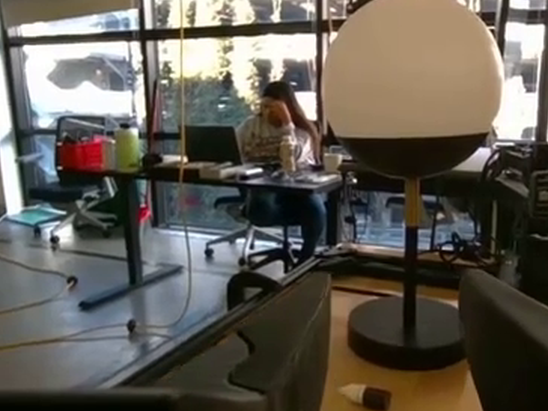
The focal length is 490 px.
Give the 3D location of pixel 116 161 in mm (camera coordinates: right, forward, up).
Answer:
(-818, 2749, 230)

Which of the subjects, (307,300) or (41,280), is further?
(41,280)

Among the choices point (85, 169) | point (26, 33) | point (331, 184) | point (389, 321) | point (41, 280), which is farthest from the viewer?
point (26, 33)

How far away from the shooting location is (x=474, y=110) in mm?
464

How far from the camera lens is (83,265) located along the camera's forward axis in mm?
3931

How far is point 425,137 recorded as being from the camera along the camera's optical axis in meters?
0.463

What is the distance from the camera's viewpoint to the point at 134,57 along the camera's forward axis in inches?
167.78

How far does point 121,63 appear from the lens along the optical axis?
4357 millimetres

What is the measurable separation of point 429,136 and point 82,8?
4.619 m

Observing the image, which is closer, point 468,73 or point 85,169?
point 468,73

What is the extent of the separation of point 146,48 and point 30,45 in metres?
1.358

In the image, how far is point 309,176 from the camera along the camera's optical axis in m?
2.335

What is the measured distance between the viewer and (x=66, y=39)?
4605 millimetres

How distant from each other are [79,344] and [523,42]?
301.3cm

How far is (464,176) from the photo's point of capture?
1.038 metres

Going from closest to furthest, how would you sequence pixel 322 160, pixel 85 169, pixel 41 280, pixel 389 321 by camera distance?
1. pixel 389 321
2. pixel 322 160
3. pixel 85 169
4. pixel 41 280

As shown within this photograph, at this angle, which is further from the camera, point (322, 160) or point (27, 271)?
point (27, 271)

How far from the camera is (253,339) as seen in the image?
7.5cm

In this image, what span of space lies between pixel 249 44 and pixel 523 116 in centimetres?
201.8

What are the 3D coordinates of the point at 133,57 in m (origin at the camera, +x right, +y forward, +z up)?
(-1.140, 4.272, 1.219)

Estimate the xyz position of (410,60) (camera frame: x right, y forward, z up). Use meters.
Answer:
(0.133, 0.463, 0.141)

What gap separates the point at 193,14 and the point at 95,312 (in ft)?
7.528

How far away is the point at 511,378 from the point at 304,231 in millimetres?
2828
